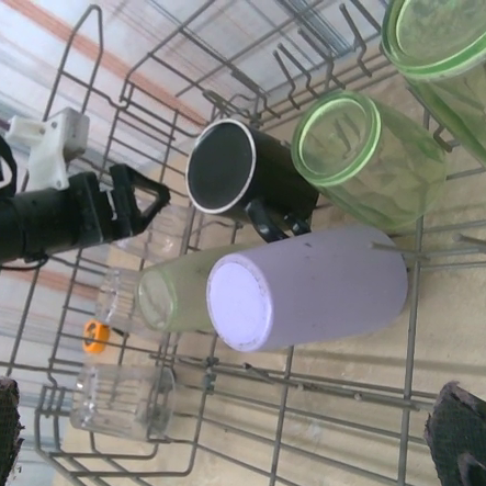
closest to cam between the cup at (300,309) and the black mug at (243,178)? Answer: Going with the cup.
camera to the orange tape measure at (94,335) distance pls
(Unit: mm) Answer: Roughly 736 millimeters from the viewpoint.
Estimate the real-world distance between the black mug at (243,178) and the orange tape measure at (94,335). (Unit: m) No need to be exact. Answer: Estimated: 0.50 meters.
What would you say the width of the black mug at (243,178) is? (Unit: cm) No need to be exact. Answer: Best guess: 7 centimeters.
